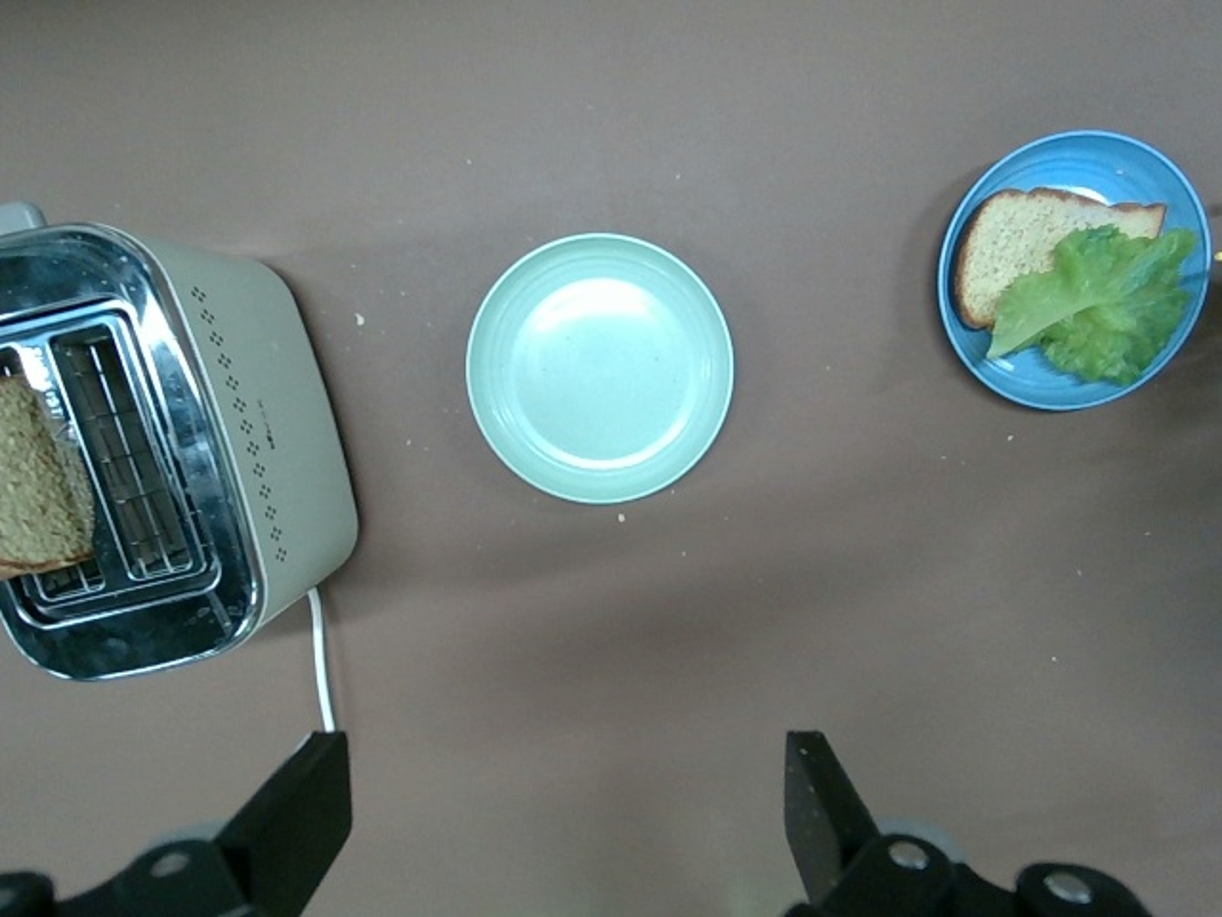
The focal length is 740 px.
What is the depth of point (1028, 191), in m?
0.54
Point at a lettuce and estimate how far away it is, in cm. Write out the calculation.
Location: (1100, 314)
Edges: (1078, 373), (1110, 226)
Span in pixels = sqrt((1110 - 1078)**2 + (373 - 226)**2) = 150 px
True span ~ 10.6 cm
Depth = focal length * true span / span in pixels = 740 * 10.6 / 150 = 52.3 cm
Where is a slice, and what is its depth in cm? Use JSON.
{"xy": [1016, 230], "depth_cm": 53.7}
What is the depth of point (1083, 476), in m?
0.59
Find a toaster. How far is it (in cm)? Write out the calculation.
Location: (167, 358)
Edges: (178, 245), (178, 663)
Span in pixels = 663 - 245 = 418 px
True span ~ 24.1 cm
Depth = focal length * true span / span in pixels = 740 * 24.1 / 418 = 42.7 cm
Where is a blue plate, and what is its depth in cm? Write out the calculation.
Location: (1104, 167)
Edges: (972, 371), (1178, 166)
Span in pixels = sqrt((1178 - 972)**2 + (371 - 166)**2) = 291 px
True span ~ 20.2 cm
Depth = focal length * true span / span in pixels = 740 * 20.2 / 291 = 51.4 cm
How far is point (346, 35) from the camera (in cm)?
53.4
